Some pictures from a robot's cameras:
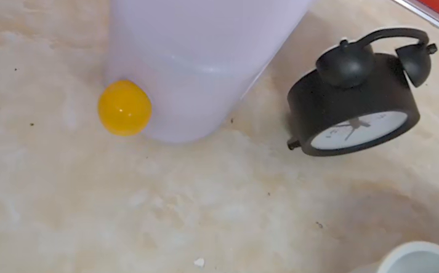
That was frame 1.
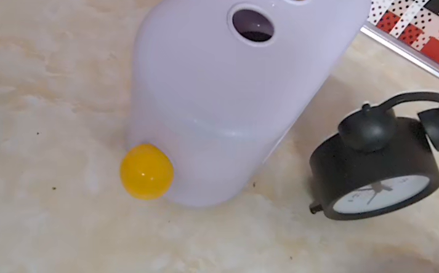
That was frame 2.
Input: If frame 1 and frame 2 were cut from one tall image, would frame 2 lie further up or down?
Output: up
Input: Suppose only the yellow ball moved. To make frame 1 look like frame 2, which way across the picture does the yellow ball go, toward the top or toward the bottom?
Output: toward the bottom
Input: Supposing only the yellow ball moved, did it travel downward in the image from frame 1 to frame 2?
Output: yes
